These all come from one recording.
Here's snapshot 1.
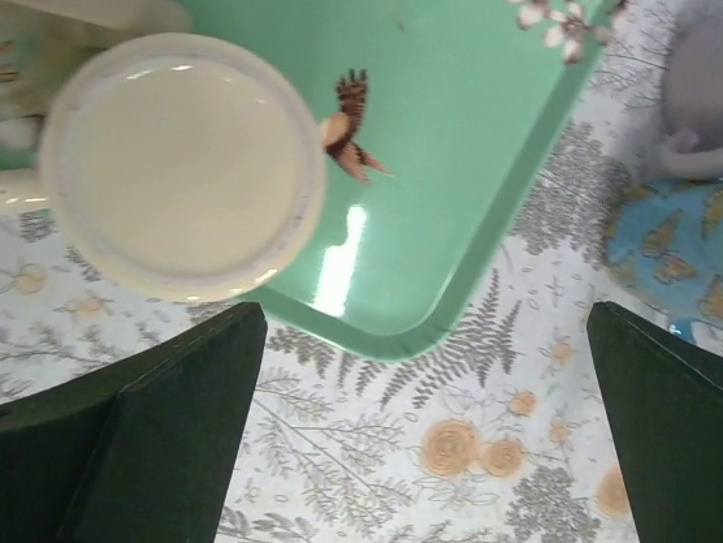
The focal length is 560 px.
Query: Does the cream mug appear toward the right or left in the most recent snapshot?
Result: left
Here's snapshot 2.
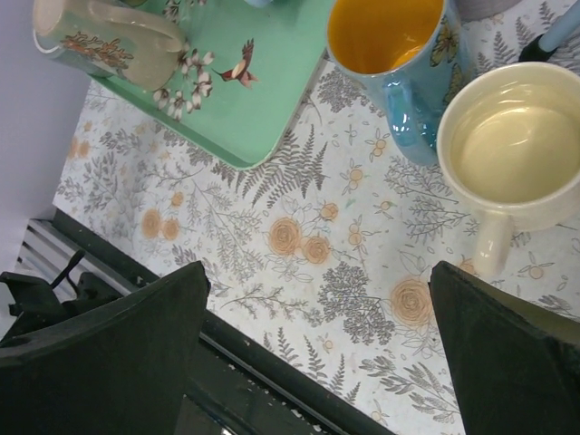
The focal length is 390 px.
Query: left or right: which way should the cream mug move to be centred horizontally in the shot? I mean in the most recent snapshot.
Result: left
